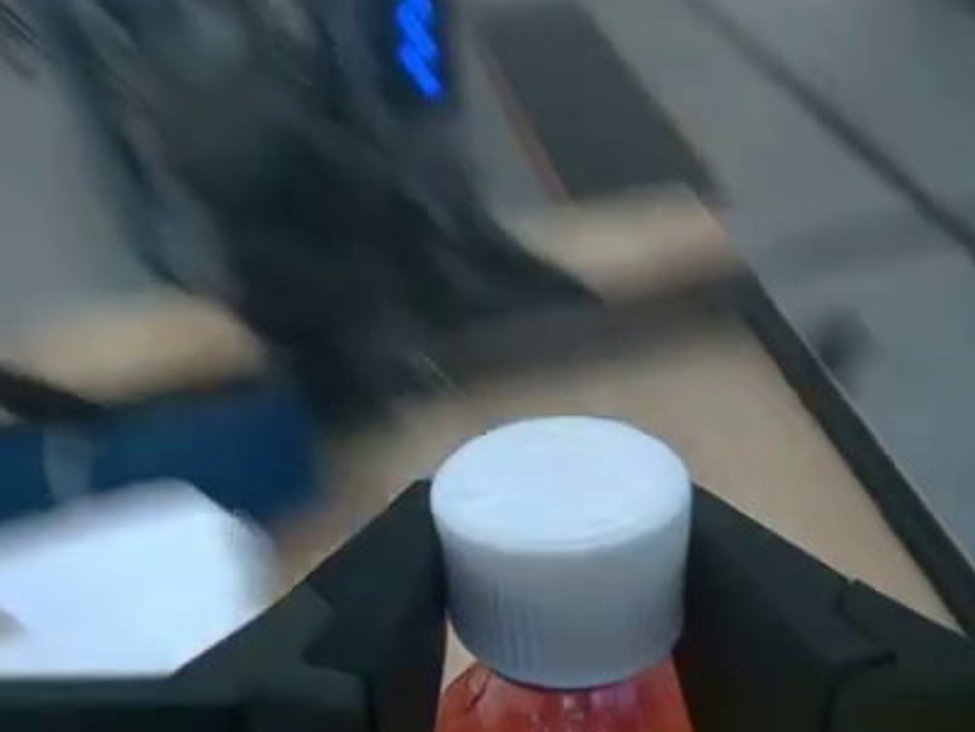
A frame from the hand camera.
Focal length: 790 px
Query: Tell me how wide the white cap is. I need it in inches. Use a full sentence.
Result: Width-wise, the white cap comes in at 1.0 inches.
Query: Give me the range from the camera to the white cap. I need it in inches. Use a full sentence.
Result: Measured from the camera, the white cap is 3.6 inches away.
